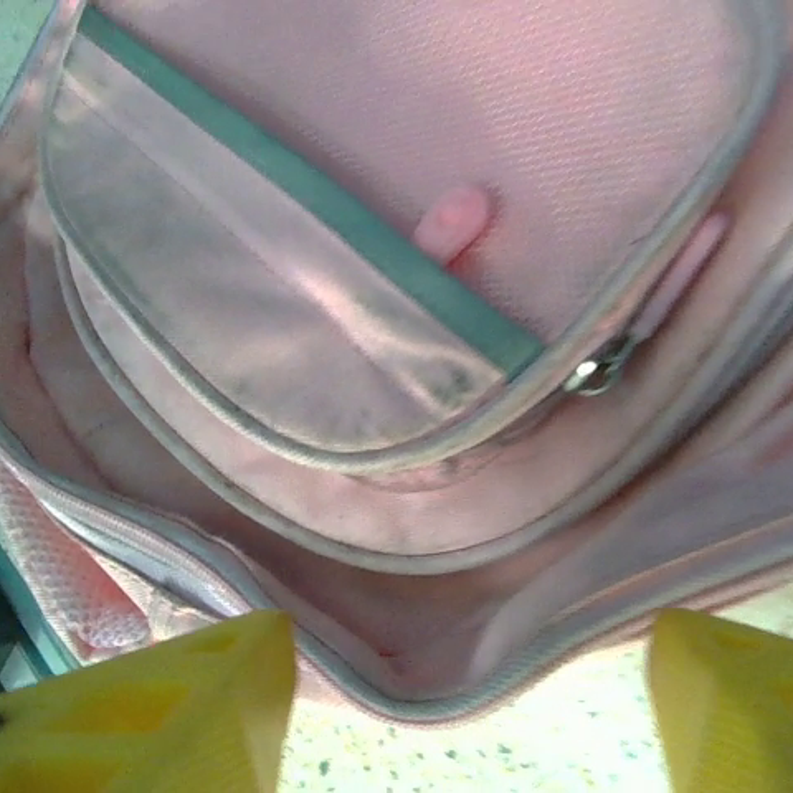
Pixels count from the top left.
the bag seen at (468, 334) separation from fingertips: 6.3 cm
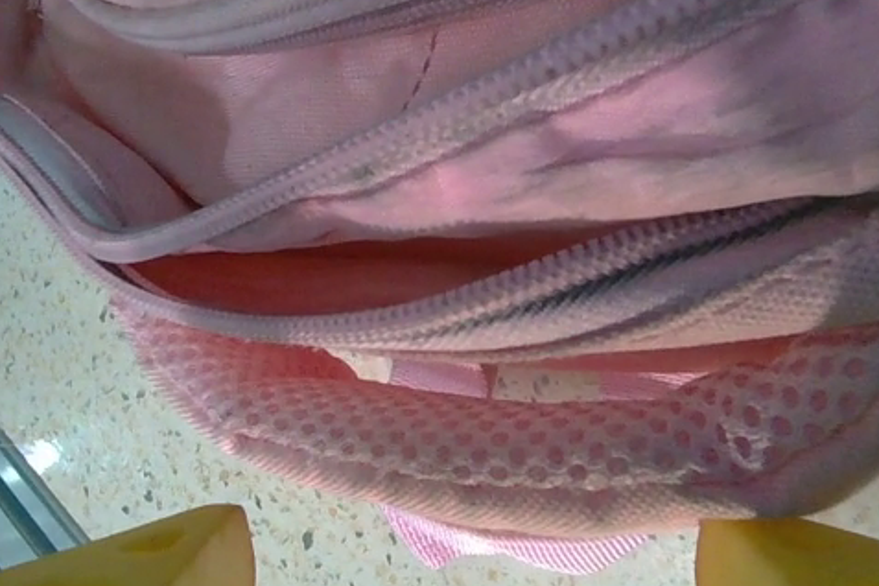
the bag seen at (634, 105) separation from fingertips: 5.8 cm
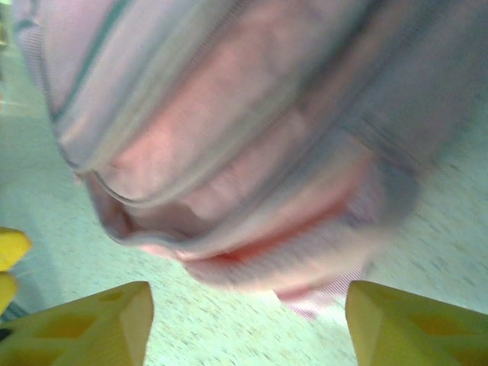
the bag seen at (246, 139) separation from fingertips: 7.1 cm
